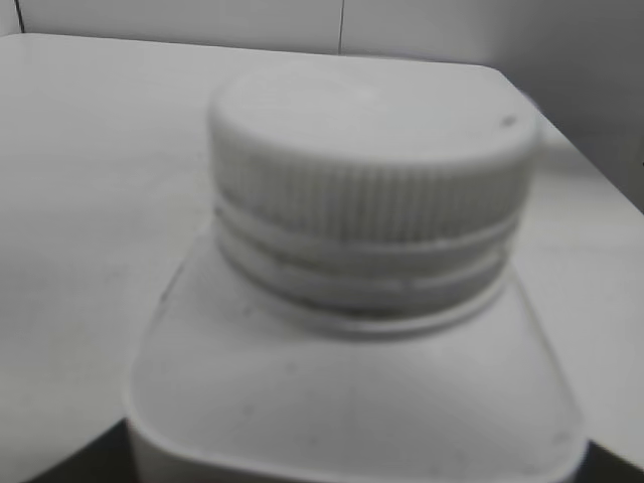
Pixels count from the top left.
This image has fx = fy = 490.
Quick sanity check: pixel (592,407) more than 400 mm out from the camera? nope
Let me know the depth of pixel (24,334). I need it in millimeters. 187 mm
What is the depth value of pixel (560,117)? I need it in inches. 25.3 in
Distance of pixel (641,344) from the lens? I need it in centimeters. 20.8 cm
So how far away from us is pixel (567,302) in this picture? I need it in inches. 9.0 in
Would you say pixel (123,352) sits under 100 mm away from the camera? nope
